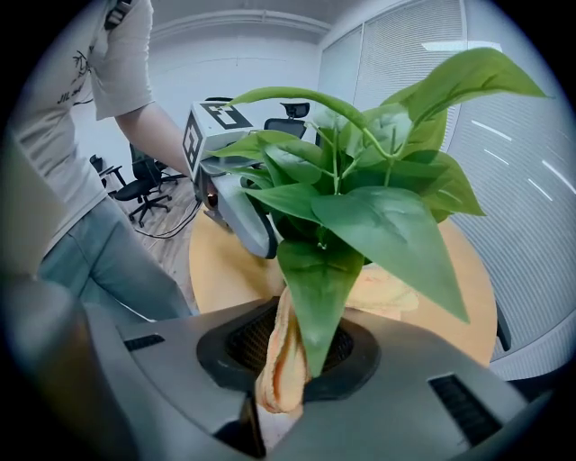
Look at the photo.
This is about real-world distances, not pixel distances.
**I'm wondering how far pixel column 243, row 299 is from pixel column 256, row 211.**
4.6 in

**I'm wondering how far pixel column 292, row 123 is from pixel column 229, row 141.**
54.3 in

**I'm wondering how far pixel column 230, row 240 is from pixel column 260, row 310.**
6.2 in

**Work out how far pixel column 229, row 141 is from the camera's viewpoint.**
5.0 in

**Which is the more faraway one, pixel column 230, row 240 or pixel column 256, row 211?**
Pixel column 230, row 240

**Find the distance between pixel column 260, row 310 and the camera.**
3.3 in

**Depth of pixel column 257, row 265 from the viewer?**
7.5 in

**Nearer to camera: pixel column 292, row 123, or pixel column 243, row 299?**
Pixel column 243, row 299

